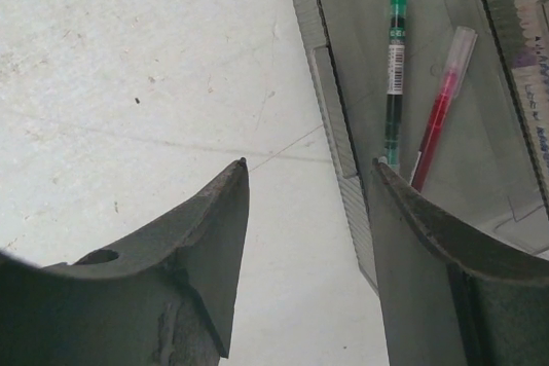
**Within the frame, could more equal-width items be lined up side by side to the left of the red pen at (465,34) than to its right?**
yes

**If only the red pen at (465,34) can be moved, which way, right or left, should it go in the camera image to line up with the gripper?**
left

